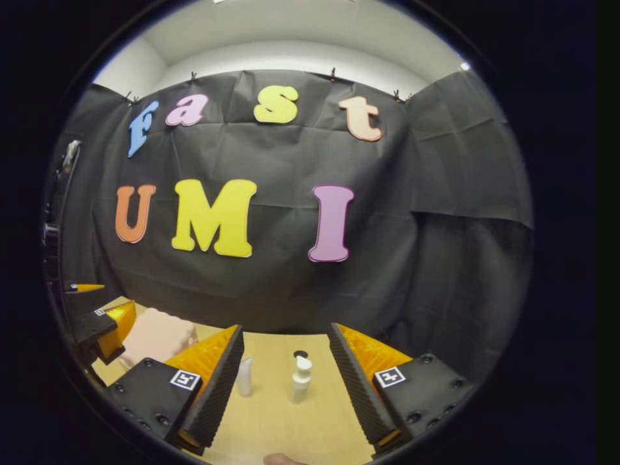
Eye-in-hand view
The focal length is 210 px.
[request] I want to know how far the surface at (x=395, y=308) is from the camera. Use cm. Return JSON.
[reply] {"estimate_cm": 92.4}
[request] Depth of the surface at (x=419, y=128) from the viewer? Use cm. Return JSON.
[reply] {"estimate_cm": 87.3}
[request] Taking depth into account, what's the distance between the surface at (x=247, y=154) and the surface at (x=385, y=316)? Use cm. Return JSON.
[reply] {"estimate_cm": 103.0}
[request] Less than 160 cm from the camera: is that where the surface at (x=385, y=316) is? Return JSON.
[reply] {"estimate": true}
[request] Let me check the distance from the surface at (x=418, y=134) to the surface at (x=419, y=128). Use cm. Return JSON.
[reply] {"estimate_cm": 4.2}
[request] Let me know the depth of the surface at (x=247, y=154). Use cm. Return JSON.
[reply] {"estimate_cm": 76.8}
